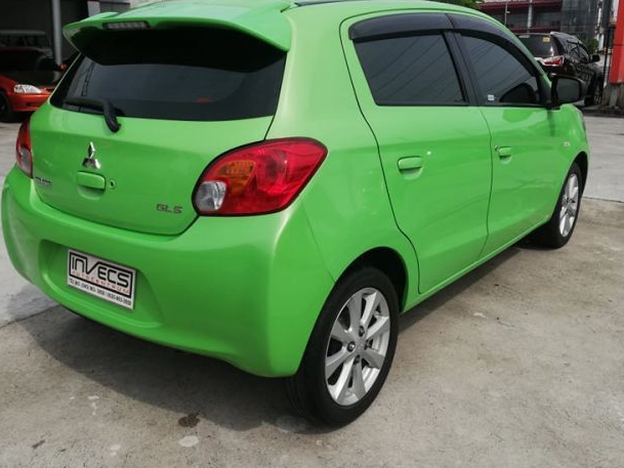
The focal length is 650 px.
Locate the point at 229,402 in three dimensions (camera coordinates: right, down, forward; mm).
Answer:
(-352, 715, 2751)

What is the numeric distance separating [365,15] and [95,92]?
3.84 ft

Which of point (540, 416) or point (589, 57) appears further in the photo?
point (589, 57)

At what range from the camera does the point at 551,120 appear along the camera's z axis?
4143 mm

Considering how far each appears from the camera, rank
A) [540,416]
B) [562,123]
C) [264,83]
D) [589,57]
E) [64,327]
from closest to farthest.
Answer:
[264,83] < [540,416] < [64,327] < [562,123] < [589,57]

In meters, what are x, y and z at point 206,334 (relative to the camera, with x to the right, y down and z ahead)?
(-0.37, 0.35, 2.26)

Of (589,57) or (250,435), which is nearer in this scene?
(250,435)

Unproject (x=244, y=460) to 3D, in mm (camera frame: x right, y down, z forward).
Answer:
(-250, 835, 2401)

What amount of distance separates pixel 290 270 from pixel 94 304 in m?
0.91

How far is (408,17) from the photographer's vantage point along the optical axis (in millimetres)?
2998

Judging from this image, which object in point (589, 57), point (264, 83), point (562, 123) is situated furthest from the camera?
point (589, 57)

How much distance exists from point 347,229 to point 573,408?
1326mm

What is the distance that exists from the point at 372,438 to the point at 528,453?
588 mm

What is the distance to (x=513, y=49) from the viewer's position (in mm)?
3899

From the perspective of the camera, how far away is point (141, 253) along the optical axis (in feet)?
7.54

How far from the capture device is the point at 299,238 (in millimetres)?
2158

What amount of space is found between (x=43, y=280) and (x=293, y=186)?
1.27m

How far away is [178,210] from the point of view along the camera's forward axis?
2239 millimetres

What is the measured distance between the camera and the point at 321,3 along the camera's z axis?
2674mm

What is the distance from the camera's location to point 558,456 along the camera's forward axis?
2.47m

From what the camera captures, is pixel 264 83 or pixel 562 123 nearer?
pixel 264 83

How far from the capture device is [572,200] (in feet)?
16.1

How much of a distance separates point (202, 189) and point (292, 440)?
41.3 inches
